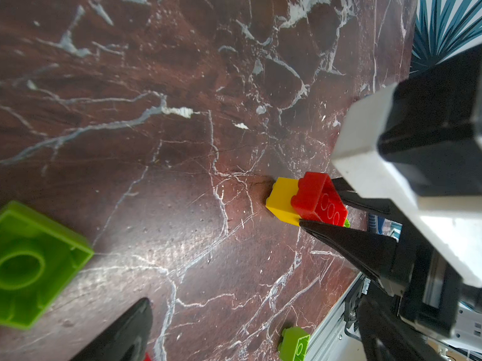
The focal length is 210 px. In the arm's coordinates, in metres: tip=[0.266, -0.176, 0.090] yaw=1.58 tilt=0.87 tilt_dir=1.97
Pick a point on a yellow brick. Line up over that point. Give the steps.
Yellow brick: pixel (285, 185)
Where the gripper would land: (175, 251)
Gap right in the image ~ 0.099 m
Gap up in the image ~ 0.033 m
Image right, in the arm's axes = (cos(yaw), sin(yaw)) = (cos(1.58), sin(1.58)) = (-0.009, 1.000)
Image up, in the arm's axes = (-sin(yaw), cos(yaw)) = (-1.000, -0.009)
Move = gap right * image right + gap up * image up = 0.099 * (-0.009, 1.000) + 0.033 * (-1.000, -0.009) = (-0.034, 0.099) m
New position = tip + move = (0.266, -0.176) + (-0.034, 0.099) = (0.232, -0.077) m
Distance to move = sqrt((-0.034)**2 + 0.099**2) = 0.105 m
Already lined up (within 0.02 m)? 0.105 >= 0.02, so no
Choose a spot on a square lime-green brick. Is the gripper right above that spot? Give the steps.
Square lime-green brick: pixel (21, 258)
Where the gripper would land: (175, 251)
Gap right in the image ~ -0.069 m
Gap up in the image ~ 0.027 m, ignoring height (the point only appears below the landing spot because of the viewpoint)
Image right, in the arm's axes = (cos(yaw), sin(yaw)) = (cos(1.58), sin(1.58)) = (-0.009, 1.000)
Image up, in the arm's axes = (-sin(yaw), cos(yaw)) = (-1.000, -0.009)
Move = gap right * image right + gap up * image up = -0.069 * (-0.009, 1.000) + 0.027 * (-1.000, -0.009) = (-0.026, -0.069) m
New position = tip + move = (0.266, -0.176) + (-0.026, -0.069) = (0.240, -0.245) m
Distance to move = sqrt((-0.026)**2 + (-0.069)**2) = 0.074 m
Lined up (within 0.02 m)? 0.074 >= 0.02, so no
